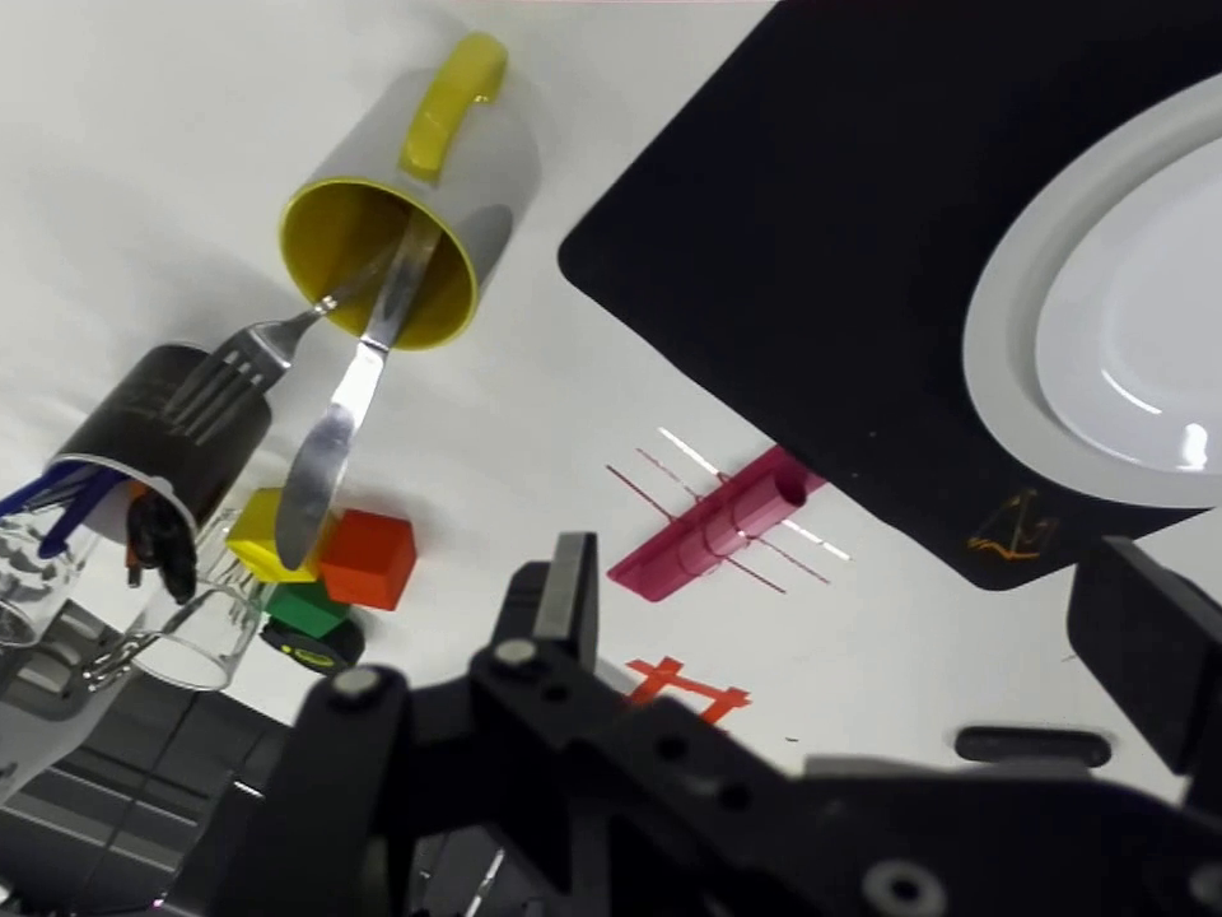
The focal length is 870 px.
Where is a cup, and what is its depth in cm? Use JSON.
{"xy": [433, 157], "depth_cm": 31.8}
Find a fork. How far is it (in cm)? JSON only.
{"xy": [206, 405], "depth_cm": 52.9}
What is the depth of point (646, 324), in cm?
46.3
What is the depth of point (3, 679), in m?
1.449
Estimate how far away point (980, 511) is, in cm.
52.4
